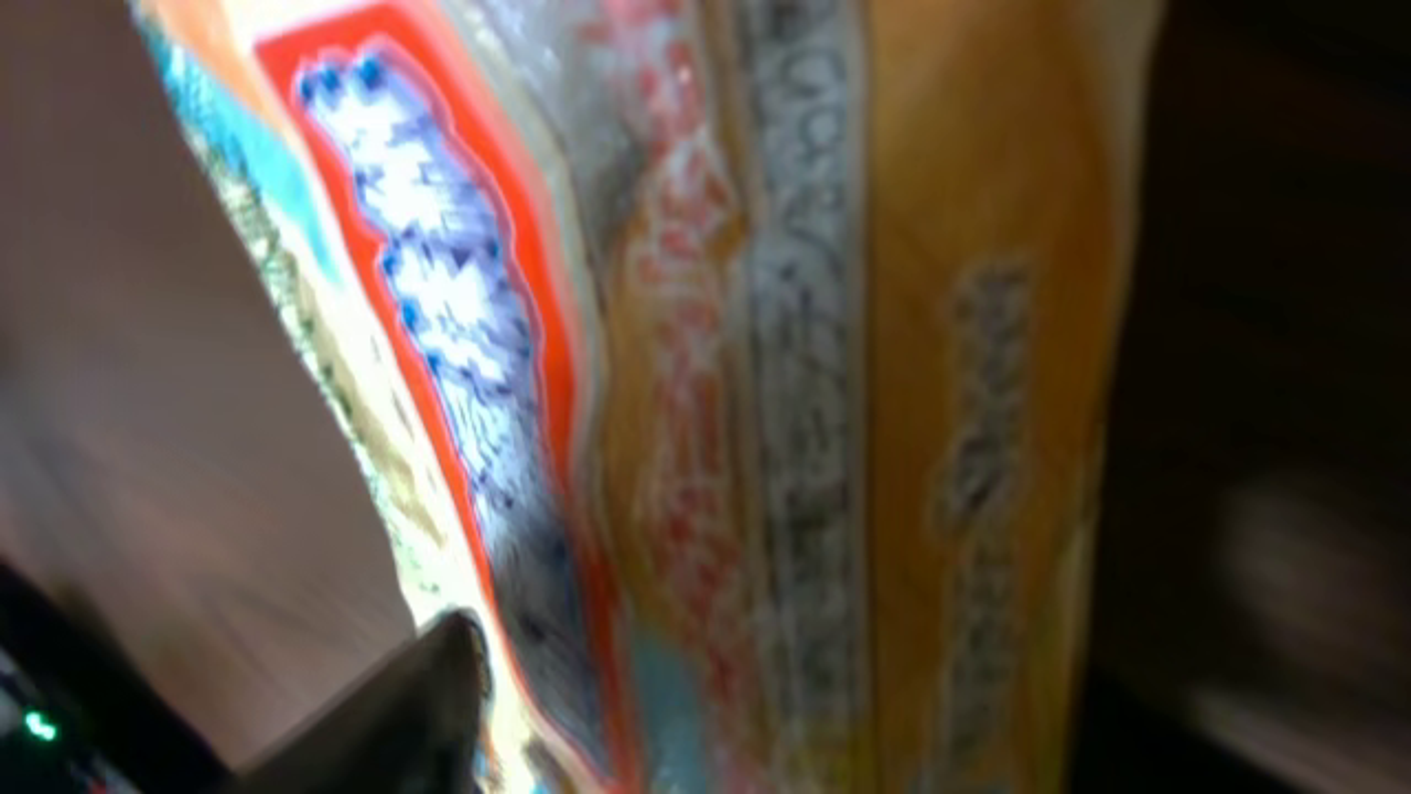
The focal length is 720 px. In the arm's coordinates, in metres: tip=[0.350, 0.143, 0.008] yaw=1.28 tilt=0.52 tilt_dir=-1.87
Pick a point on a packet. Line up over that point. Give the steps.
Packet: pixel (688, 250)
Going straight down, the gripper lands at: (763, 571)
Error right in the image ≈ 0.007 m, after correcting for the viewing angle (in raw pixels, the point is left of the landing spot)
Error up in the image ≈ 0.057 m
Image right, in the arm's axes = (cos(yaw), sin(yaw)) = (cos(1.28), sin(1.28)) = (0.287, 0.958)
Image up, in the arm's axes = (-sin(yaw), cos(yaw)) = (-0.958, 0.287)
Move = error right × image right + error up × image up = 0.007 × (0.287, 0.958) + 0.057 × (-0.958, 0.287) = (-0.053, 0.023) m
Goal = tip + move = (0.350, 0.143) + (-0.053, 0.023) = (0.297, 0.166) m
Length of the move = √((-0.053)² + 0.023²) = 0.058 m
Lined up already (within 0.02 m)? 0.058 ≥ 0.02, so no
